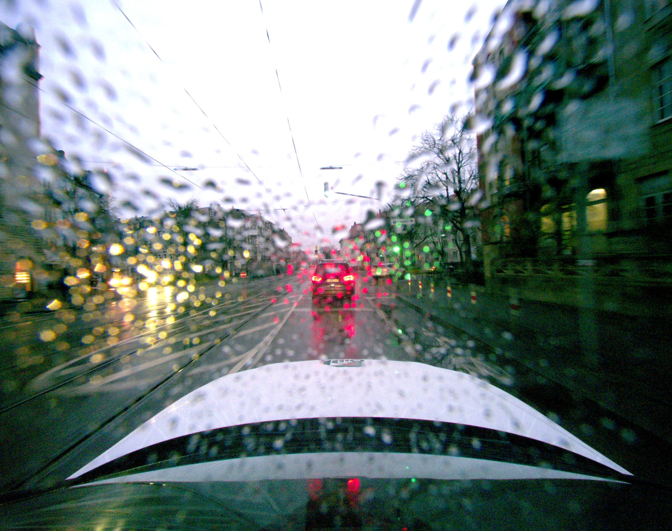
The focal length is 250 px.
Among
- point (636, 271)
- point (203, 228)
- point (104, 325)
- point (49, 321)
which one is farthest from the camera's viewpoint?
point (203, 228)

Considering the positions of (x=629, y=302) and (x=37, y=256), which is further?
(x=37, y=256)

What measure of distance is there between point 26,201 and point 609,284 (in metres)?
29.3

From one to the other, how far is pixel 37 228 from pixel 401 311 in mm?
24589

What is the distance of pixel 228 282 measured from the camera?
85.9 ft

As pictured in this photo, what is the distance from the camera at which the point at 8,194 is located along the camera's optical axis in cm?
1557

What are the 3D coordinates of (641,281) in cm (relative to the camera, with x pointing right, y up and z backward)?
(638, -38, -534)

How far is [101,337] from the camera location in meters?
5.97

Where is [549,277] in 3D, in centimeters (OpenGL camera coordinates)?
(627, -40, -756)

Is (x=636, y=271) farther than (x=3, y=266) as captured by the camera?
No

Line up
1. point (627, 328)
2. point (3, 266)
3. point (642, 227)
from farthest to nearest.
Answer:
point (3, 266) → point (642, 227) → point (627, 328)

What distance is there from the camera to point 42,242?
56.7ft

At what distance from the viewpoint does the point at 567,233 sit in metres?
11.0

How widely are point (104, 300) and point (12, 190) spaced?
8.67 meters

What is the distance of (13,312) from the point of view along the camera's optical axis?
1150 cm

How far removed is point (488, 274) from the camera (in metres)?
10.2

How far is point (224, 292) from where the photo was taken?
1020 inches

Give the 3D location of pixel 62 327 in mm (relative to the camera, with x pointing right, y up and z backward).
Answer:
(-8558, -1928, -7744)

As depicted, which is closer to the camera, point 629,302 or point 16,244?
point 629,302

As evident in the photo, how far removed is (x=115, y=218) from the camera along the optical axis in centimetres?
3213

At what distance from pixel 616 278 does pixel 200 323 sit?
34.2 ft

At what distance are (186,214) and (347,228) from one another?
26.4 meters

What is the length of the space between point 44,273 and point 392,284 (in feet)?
79.6
